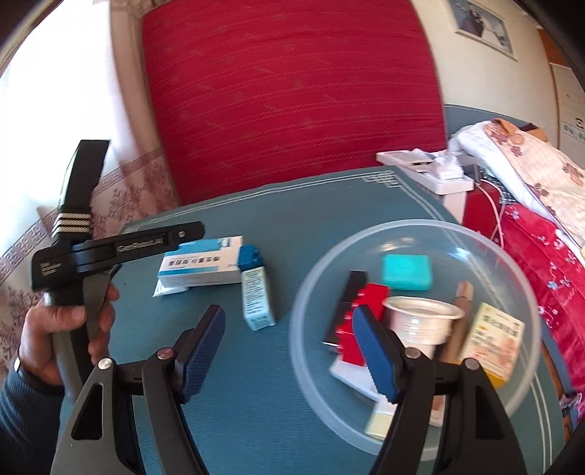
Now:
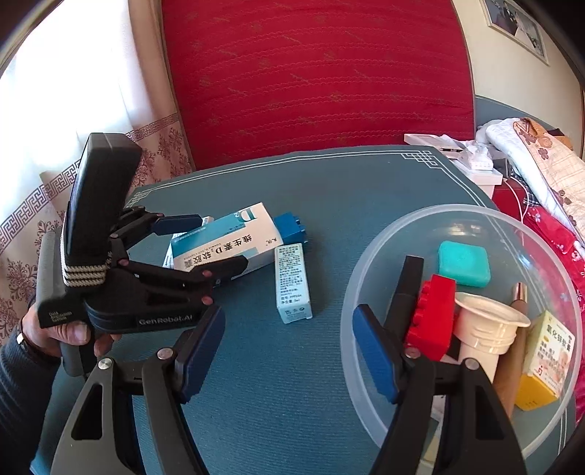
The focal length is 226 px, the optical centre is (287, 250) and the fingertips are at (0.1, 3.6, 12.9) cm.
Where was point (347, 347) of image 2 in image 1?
[296, 349]
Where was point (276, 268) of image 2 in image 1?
[243, 286]
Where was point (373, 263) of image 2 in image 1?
[320, 279]
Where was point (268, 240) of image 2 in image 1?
[230, 264]
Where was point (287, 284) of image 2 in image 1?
[252, 299]
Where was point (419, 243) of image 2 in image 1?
[366, 258]
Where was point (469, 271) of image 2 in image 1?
[409, 277]
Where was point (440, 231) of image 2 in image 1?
[385, 245]
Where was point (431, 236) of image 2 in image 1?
[377, 251]
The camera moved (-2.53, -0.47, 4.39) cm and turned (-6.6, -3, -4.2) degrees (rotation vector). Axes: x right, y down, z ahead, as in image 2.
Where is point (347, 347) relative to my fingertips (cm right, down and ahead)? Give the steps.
Same point in image 1: (296, 349)
Lens distortion: too large to triangulate
Depth ≈ 11.9 cm
Right of the camera ≈ 3.5 cm
Down from the camera ≈ 5.6 cm
Offset = (right, down, depth) - fingertips = (3.5, 5.6, 11.9) - (0.1, 3.6, 12.9) = (3.4, 2.0, -1.0) cm
Would closing now pinch that exact spot? maybe
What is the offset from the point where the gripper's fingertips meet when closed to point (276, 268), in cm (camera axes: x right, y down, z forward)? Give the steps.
Same point in image 1: (243, 286)
Lens distortion: too large to triangulate
Depth ≈ 18.7 cm
Right of the camera = (x - centre x) × depth / focal length = (276 - 287) × 18.7 / 226 = -0.9 cm
Down from the camera = (y - centre y) × depth / focal length = (268 - 250) × 18.7 / 226 = 1.5 cm
Offset = (right, down, depth) - fingertips = (-0.9, 1.5, 18.7) - (0.1, 3.6, 12.9) = (-1.0, -2.1, 5.8) cm
Would closing now pinch that exact spot? no
